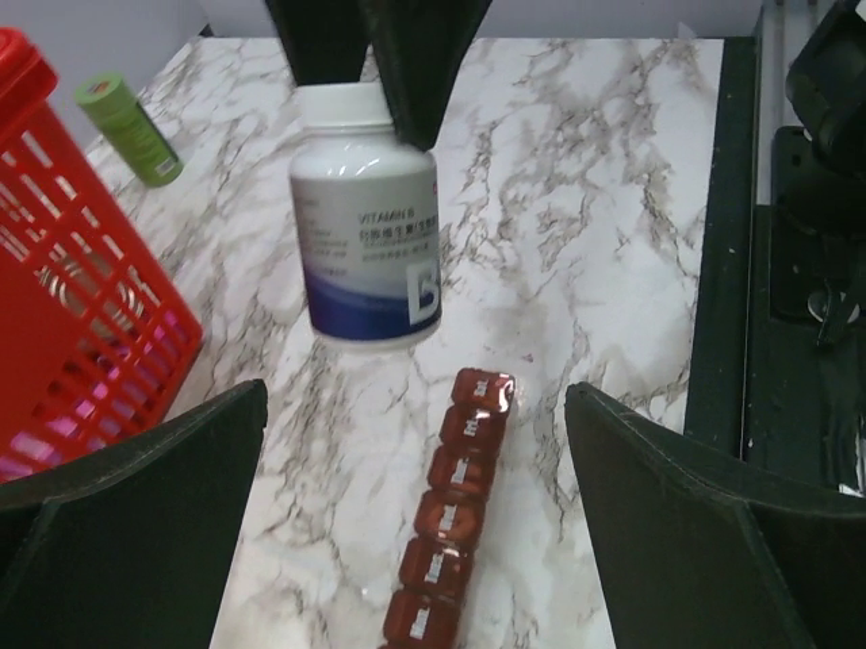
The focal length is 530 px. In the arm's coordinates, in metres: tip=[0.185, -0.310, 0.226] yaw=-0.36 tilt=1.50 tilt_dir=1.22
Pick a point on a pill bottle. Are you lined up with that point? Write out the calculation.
Pill bottle: pixel (361, 185)
Going straight down, the gripper lands at: (495, 563)
Gap right in the image: about -0.011 m
Gap up in the image: about 0.058 m
Image right, in the arm's axes = (cos(yaw), sin(yaw)) = (cos(-0.36), sin(-0.36)) = (0.936, -0.352)
Image up, in the arm's axes = (-sin(yaw), cos(yaw)) = (0.352, 0.936)
Move = gap right * image right + gap up * image up = -0.011 * (0.936, -0.352) + 0.058 * (0.352, 0.936) = (0.010, 0.058) m
New position = tip + move = (0.185, -0.310) + (0.010, 0.058) = (0.195, -0.252) m
Length of the move = sqrt(0.010^2 + 0.058^2) = 0.059 m
Lined up (within 0.02 m)? 0.059 >= 0.02, so no
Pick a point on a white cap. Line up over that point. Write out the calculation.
White cap: pixel (329, 104)
Going straight down, the gripper lands at: (495, 563)
Gap right in the image: about -0.017 m
Gap up in the image: about 0.076 m
Image right, in the arm's axes = (cos(yaw), sin(yaw)) = (cos(-0.36), sin(-0.36)) = (0.936, -0.352)
Image up, in the arm's axes = (-sin(yaw), cos(yaw)) = (0.352, 0.936)
Move = gap right * image right + gap up * image up = -0.017 * (0.936, -0.352) + 0.076 * (0.352, 0.936) = (0.011, 0.077) m
New position = tip + move = (0.185, -0.310) + (0.011, 0.077) = (0.196, -0.233) m
Length of the move = sqrt(0.011^2 + 0.077^2) = 0.078 m
Already lined up (within 0.02 m)? 0.078 >= 0.02, so no
